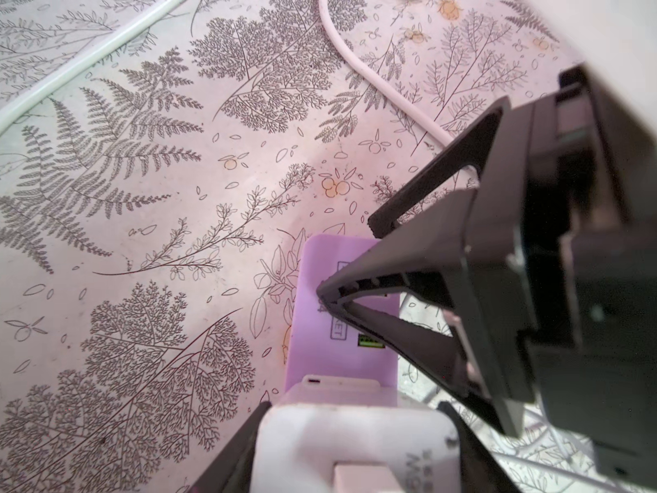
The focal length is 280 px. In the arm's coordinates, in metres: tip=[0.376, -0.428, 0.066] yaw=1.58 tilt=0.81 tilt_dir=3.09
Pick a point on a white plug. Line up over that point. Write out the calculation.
White plug: at (359, 443)
Going straight down, the gripper lands at: (356, 416)
Offset right in the picture ≈ -0.001 m
Offset up in the picture ≈ -0.001 m
Picture right, in the arm's axes = (cos(yaw), sin(yaw)) = (cos(1.58), sin(1.58)) = (-0.009, 1.000)
Picture up, in the arm's axes = (-sin(yaw), cos(yaw)) = (-1.000, -0.009)
Move = offset right * picture right + offset up * picture up = -0.001 * (-0.009, 1.000) + (-0.001) * (-1.000, -0.009) = (0.001, -0.001) m
Goal = tip + move = (0.376, -0.428) + (0.001, -0.001) = (0.377, -0.429) m
Length of the move = sqrt(0.001^2 + (-0.001)^2) = 0.001 m
Already lined up (within 0.02 m)? 0.001 < 0.02, so yes
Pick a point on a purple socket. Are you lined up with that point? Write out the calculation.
Purple socket: at (342, 333)
Going straight down, the gripper lands at: (356, 416)
Offset right in the picture ≈ -0.005 m
Offset up in the picture ≈ 0.028 m
Picture right, in the arm's axes = (cos(yaw), sin(yaw)) = (cos(1.58), sin(1.58)) = (-0.009, 1.000)
Picture up, in the arm's axes = (-sin(yaw), cos(yaw)) = (-1.000, -0.009)
Move = offset right * picture right + offset up * picture up = -0.005 * (-0.009, 1.000) + 0.028 * (-1.000, -0.009) = (-0.028, -0.005) m
Goal = tip + move = (0.376, -0.428) + (-0.028, -0.005) = (0.348, -0.433) m
Length of the move = sqrt((-0.028)^2 + (-0.005)^2) = 0.028 m
Lined up (within 0.02 m)? 0.028 >= 0.02, so no
